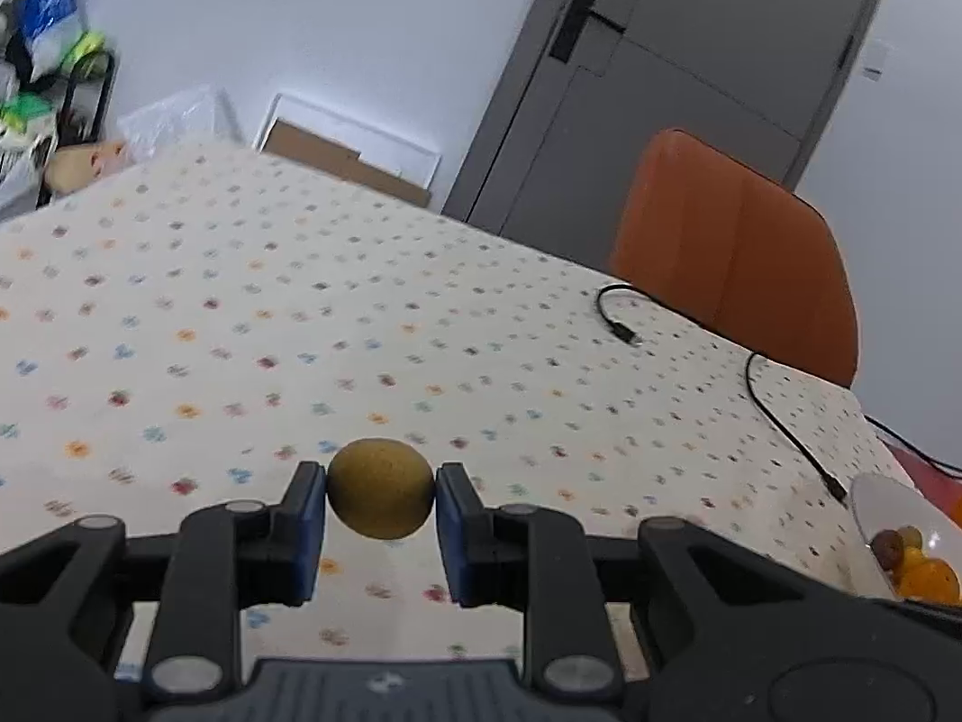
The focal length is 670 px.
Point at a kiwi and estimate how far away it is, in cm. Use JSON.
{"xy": [378, 489], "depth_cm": 13.8}
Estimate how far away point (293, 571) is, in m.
0.097
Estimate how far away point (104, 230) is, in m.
0.326
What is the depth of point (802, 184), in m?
1.594
